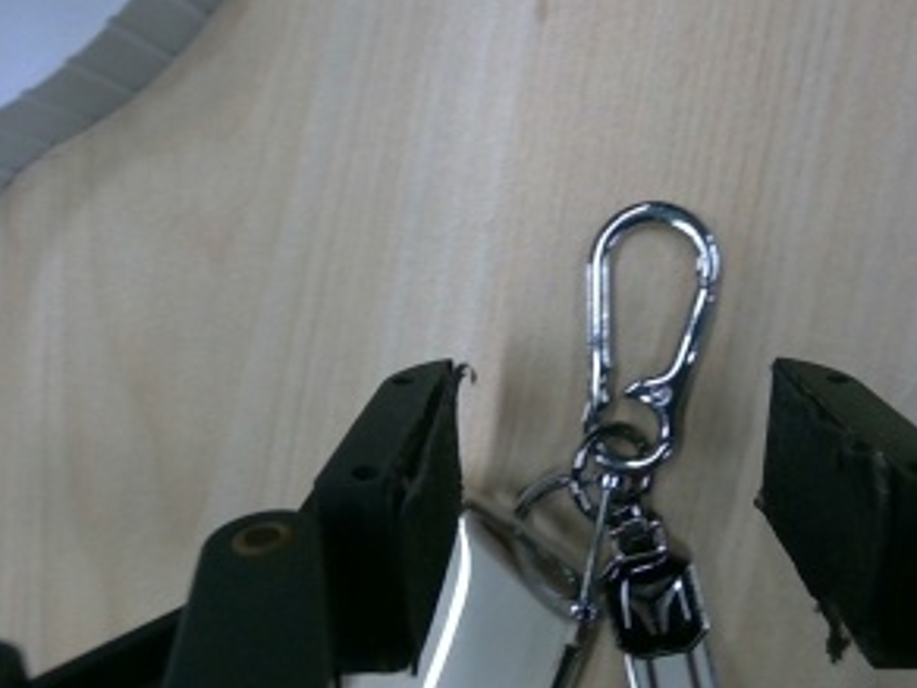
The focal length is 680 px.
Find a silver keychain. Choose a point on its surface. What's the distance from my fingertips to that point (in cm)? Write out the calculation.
Where the fingertips would meet: pixel (620, 406), depth ~ 11.4 cm
Silver keychain: pixel (648, 579), depth ~ 11.6 cm
Forward = object depth - fingertip depth = 11.6 - 11.4 = 0.2 cm
Right of the fingertips ~ 0.5 cm
Down from the fingertips ~ 3.0 cm
Straight-line distance = sqrt(forward**2 + right**2 + down**2) = sqrt(0.2**2 + 0.5**2 + 3.0**2) = 3.0 cm
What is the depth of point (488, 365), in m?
0.12
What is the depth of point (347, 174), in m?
0.12
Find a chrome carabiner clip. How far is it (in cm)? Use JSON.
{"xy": [661, 391], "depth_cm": 11.9}
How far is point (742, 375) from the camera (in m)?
0.12
